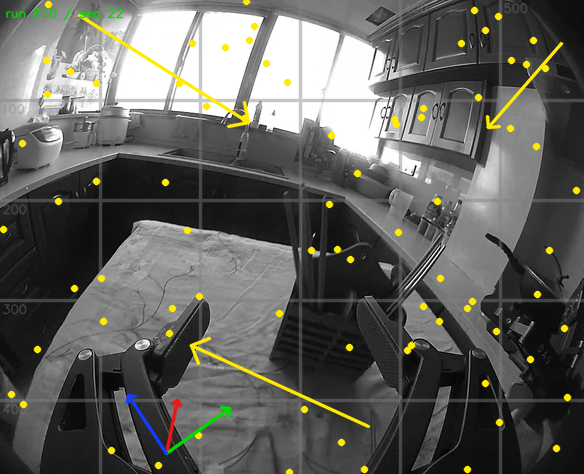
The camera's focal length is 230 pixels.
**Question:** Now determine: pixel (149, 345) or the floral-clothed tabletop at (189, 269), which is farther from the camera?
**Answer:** The floral-clothed tabletop at (189, 269).

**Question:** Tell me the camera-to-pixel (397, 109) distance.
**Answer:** ~1219 mm.

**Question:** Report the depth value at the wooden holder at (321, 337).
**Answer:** ~256 mm.

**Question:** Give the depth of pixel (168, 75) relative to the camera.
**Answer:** ~1396 mm.

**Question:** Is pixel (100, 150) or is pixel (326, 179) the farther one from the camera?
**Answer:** Pixel (326, 179).

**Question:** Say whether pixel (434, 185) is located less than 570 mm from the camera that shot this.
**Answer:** No.

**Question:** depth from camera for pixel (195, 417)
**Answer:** ~180 mm.

